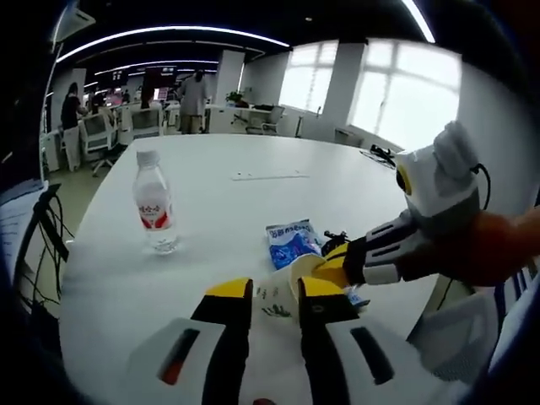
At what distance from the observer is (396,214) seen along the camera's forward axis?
54.8cm

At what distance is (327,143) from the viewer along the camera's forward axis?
1.363 meters

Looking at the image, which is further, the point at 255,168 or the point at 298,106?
the point at 298,106

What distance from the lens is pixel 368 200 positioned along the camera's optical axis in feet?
1.958

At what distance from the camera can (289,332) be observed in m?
0.193

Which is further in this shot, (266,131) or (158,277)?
(266,131)

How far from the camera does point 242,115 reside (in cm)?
335.3

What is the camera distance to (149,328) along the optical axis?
14.3cm

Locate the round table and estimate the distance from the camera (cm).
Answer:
(253,153), 77.0 cm

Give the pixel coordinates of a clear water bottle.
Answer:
(154, 206)

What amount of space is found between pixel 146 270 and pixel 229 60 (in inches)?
250.87

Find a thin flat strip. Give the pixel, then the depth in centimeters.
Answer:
[270,175], 59.1 centimeters

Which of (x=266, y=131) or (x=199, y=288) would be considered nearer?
(x=199, y=288)

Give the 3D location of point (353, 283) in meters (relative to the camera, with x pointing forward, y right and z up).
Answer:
(0.141, 0.073, -0.077)

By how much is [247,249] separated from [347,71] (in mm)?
3413

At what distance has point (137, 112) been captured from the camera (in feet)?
4.692

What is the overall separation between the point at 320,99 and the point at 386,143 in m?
1.806

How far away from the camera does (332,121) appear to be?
2.957 m

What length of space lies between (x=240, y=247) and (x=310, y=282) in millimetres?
224

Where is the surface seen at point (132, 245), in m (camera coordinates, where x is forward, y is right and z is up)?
(0.243, -0.262, -0.082)

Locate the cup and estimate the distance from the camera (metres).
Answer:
(295,272), 0.152 metres
